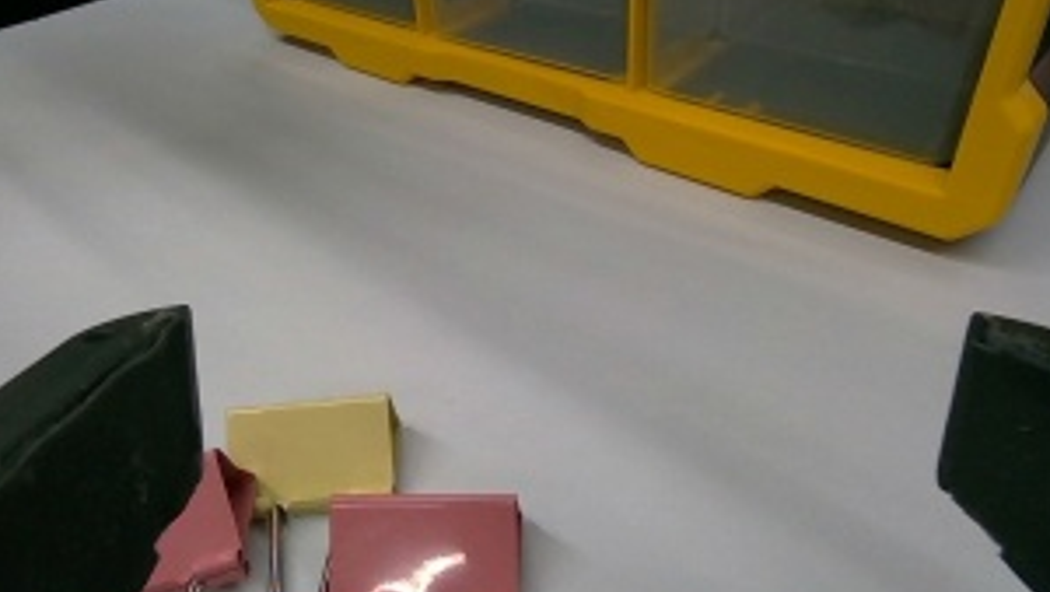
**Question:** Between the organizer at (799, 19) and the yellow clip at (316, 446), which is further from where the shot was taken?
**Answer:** The organizer sits farther back.

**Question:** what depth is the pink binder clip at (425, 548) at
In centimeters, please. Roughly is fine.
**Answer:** 17 centimeters from the camera.

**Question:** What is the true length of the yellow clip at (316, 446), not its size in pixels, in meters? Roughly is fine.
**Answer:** Roughly 0.04 meters.

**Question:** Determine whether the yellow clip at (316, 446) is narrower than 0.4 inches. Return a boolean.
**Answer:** false

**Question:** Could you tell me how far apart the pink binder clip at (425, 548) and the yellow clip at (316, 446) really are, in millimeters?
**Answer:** Around 41 millimeters, point to point.

